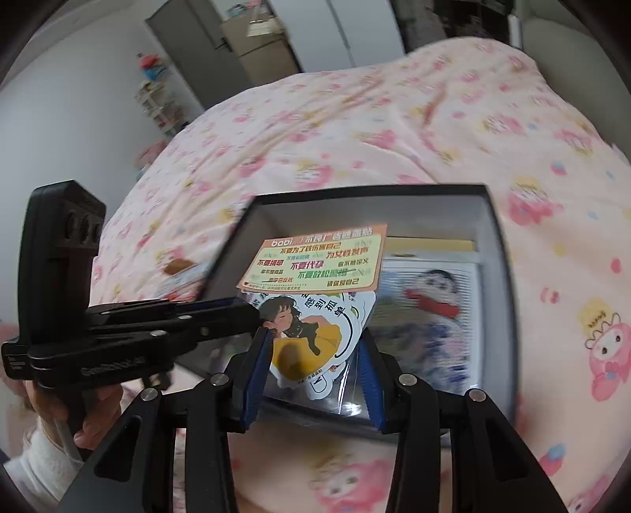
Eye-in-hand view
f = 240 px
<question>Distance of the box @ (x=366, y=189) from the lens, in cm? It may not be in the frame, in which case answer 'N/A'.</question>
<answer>~26.5 cm</answer>
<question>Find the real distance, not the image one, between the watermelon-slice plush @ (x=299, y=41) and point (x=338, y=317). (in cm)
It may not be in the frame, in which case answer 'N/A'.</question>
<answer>N/A</answer>
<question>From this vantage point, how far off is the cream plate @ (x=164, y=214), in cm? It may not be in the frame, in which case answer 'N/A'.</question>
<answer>N/A</answer>
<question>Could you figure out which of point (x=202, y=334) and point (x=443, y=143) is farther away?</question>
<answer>point (x=443, y=143)</answer>
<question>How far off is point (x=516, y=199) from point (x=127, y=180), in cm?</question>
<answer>~258.4 cm</answer>
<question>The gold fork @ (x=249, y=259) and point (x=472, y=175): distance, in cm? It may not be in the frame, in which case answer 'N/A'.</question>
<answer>N/A</answer>
